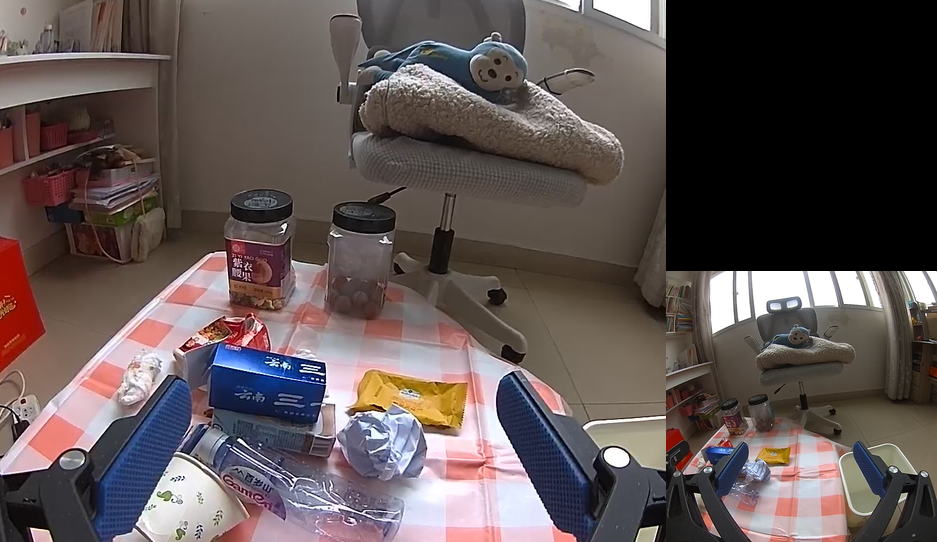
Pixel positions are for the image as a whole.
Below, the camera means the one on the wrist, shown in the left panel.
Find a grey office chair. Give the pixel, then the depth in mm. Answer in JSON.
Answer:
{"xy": [451, 161], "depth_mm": 585}

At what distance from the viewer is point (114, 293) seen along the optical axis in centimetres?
109.2

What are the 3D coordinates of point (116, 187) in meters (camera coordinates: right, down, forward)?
(-0.749, -0.285, 1.136)

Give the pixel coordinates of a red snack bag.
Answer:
[229,334]

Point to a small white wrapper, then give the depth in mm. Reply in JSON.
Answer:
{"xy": [141, 378], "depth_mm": 396}

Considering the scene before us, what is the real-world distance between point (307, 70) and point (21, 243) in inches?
50.25

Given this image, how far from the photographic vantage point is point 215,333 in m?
0.473

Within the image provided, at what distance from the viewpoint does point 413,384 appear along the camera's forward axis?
43.9 cm

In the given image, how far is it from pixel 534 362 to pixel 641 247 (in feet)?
3.194

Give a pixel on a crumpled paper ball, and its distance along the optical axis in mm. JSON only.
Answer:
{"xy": [382, 444], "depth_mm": 290}

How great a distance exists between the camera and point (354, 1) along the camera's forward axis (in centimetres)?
110.9

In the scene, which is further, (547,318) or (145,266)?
(145,266)

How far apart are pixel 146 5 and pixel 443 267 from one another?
56.09 inches

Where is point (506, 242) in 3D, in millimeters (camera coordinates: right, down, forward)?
(688, -113, 1401)

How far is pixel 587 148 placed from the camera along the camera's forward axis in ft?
1.900

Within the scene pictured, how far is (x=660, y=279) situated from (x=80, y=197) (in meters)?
2.171

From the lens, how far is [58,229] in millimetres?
1288

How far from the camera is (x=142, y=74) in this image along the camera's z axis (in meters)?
1.110

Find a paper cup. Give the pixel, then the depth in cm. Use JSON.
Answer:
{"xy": [186, 507], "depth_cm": 23.6}

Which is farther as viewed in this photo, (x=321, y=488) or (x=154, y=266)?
(x=154, y=266)

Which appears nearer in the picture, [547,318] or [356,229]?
[356,229]

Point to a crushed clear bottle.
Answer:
[304, 489]

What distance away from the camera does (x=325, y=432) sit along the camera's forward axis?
0.343m
